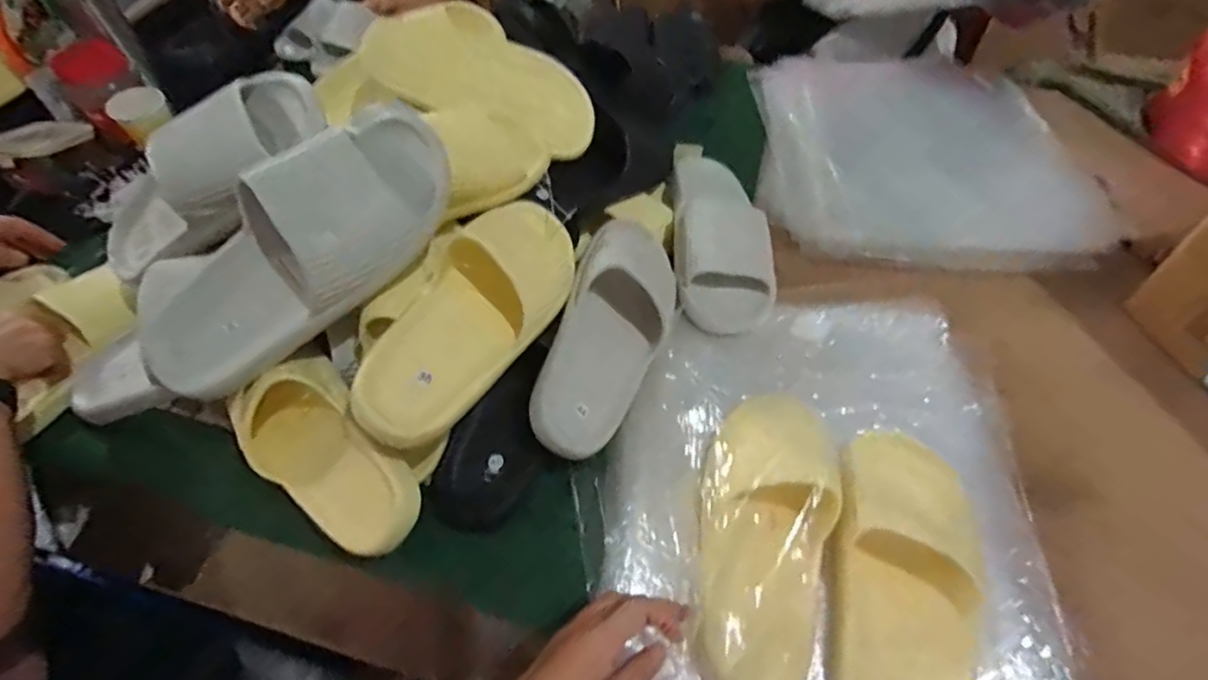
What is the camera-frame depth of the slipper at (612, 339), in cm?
54.1
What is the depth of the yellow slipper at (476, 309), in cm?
50.3
